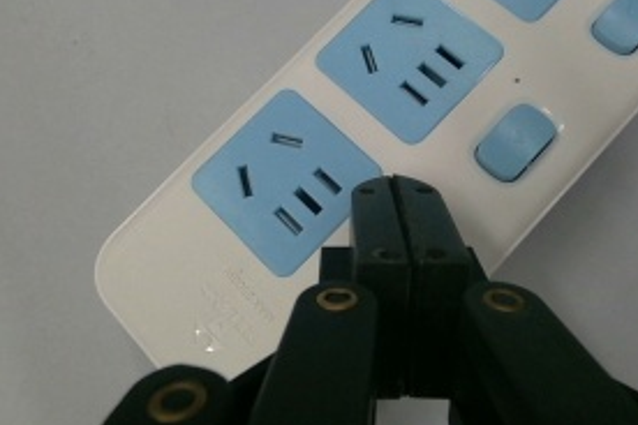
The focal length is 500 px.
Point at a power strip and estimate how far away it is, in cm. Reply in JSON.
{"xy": [405, 112], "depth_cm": 11.6}
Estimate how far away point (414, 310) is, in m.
0.07
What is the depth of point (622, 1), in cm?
11.6
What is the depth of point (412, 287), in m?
0.07
